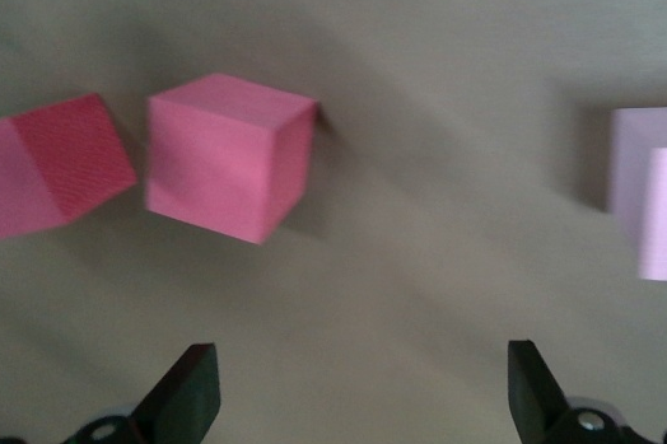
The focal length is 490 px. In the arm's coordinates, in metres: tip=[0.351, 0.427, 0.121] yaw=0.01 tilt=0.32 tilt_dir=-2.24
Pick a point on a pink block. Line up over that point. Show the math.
Pink block: at (231, 138)
Going straight down, the gripper lands at: (420, 197)
Error right in the picture ≈ -0.074 m
Error up in the picture ≈ 0.051 m
Picture right, in the arm's axes = (cos(yaw), sin(yaw)) = (cos(0.01), sin(0.01)) = (1.000, 0.010)
Picture up, in the arm's axes = (-sin(yaw), cos(yaw)) = (-0.010, 1.000)
Move = error right · picture right + error up · picture up = -0.074 · (1.000, 0.010) + 0.051 · (-0.010, 1.000) = (-0.075, 0.050) m
New position = tip + move = (0.351, 0.427) + (-0.075, 0.050) = (0.276, 0.477) m
Distance to move = √((-0.075)² + 0.050²) = 0.090 m
Lined up before moving (within 0.02 m)? 0.090 ≥ 0.02, so no
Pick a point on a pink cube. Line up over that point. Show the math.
Pink cube: at (57, 160)
Going straight down, the gripper lands at: (420, 197)
Error right in the picture ≈ -0.177 m
Error up in the picture ≈ 0.031 m
Picture right, in the arm's axes = (cos(yaw), sin(yaw)) = (cos(0.01), sin(0.01)) = (1.000, 0.010)
Picture up, in the arm's axes = (-sin(yaw), cos(yaw)) = (-0.010, 1.000)
Move = error right · picture right + error up · picture up = -0.177 · (1.000, 0.010) + 0.031 · (-0.010, 1.000) = (-0.177, 0.029) m
New position = tip + move = (0.351, 0.427) + (-0.177, 0.029) = (0.174, 0.456) m
Distance to move = √((-0.177)² + 0.029²) = 0.179 m
Lined up before moving (within 0.02 m)? 0.179 ≥ 0.02, so no
